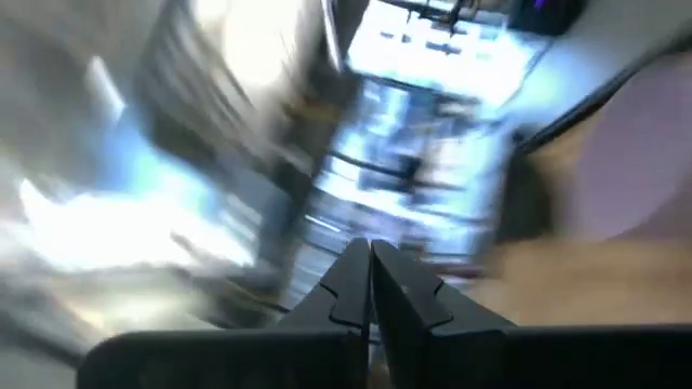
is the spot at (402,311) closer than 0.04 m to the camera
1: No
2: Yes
1: No
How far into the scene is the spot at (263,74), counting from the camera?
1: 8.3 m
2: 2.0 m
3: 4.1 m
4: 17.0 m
3: 4.1 m
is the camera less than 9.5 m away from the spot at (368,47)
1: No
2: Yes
2: Yes
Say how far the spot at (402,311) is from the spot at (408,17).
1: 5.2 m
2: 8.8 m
1: 5.2 m
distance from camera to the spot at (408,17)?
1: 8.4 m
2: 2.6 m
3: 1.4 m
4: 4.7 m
4: 4.7 m
